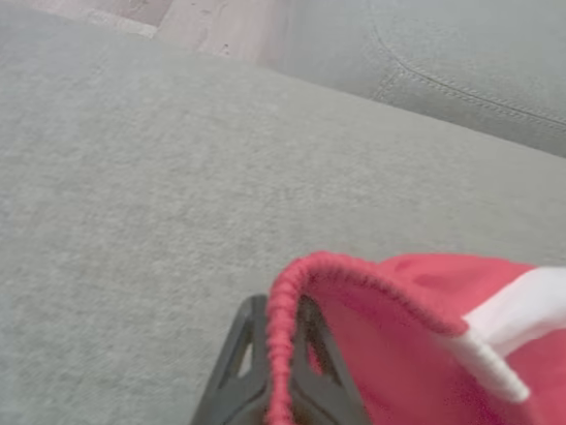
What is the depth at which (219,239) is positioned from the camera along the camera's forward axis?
169mm

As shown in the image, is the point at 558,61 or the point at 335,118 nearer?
the point at 335,118

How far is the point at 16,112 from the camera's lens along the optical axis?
194 millimetres

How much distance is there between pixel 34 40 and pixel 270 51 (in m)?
0.938

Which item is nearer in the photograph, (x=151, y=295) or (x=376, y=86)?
(x=151, y=295)

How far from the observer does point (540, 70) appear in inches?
18.76

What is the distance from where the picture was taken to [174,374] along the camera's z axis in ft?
0.423

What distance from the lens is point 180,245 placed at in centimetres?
16.3

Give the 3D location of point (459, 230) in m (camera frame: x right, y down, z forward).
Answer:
(0.073, 0.008, 0.209)

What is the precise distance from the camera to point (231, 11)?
4.035ft

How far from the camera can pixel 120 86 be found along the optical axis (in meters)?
0.228

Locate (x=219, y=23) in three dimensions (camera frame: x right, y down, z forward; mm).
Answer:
(-141, -418, 1175)

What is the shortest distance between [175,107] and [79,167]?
6.1 cm

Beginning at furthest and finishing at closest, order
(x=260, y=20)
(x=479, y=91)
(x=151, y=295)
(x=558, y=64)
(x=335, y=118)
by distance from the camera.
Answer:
(x=260, y=20) → (x=558, y=64) → (x=479, y=91) → (x=335, y=118) → (x=151, y=295)

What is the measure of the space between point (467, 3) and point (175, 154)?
0.443 metres

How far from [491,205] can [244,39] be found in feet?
3.292

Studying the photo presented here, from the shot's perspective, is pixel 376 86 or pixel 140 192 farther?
pixel 376 86

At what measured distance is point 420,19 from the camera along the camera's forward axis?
496 mm

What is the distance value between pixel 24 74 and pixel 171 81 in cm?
6.3

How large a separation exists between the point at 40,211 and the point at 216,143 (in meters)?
0.077

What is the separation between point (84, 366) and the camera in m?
0.125

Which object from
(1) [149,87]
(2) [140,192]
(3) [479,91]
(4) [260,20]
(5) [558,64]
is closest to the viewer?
(2) [140,192]

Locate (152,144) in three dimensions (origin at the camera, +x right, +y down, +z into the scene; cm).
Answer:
(-5.1, -2.6, 20.1)
